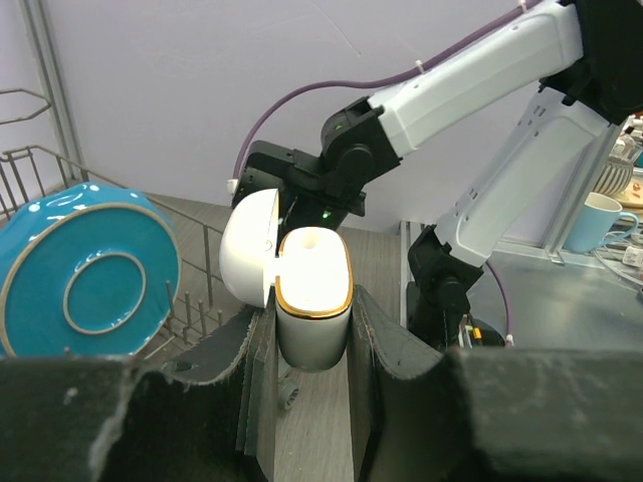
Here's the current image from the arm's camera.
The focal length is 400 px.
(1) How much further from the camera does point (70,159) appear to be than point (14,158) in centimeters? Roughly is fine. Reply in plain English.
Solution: By about 29 cm.
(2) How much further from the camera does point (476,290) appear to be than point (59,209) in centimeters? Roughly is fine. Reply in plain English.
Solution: By about 34 cm.
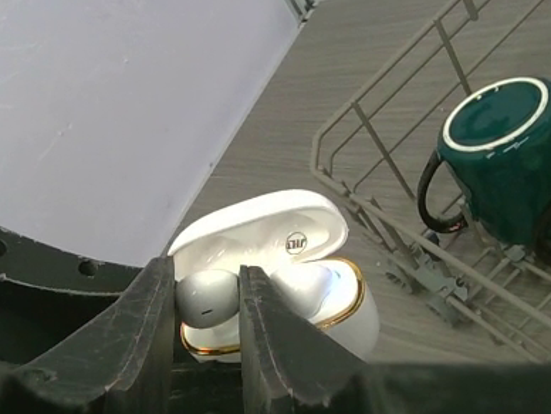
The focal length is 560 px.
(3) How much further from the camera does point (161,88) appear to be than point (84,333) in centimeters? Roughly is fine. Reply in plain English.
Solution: By about 65 cm.
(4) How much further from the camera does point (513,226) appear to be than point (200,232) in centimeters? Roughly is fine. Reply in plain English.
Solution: By about 24 cm.
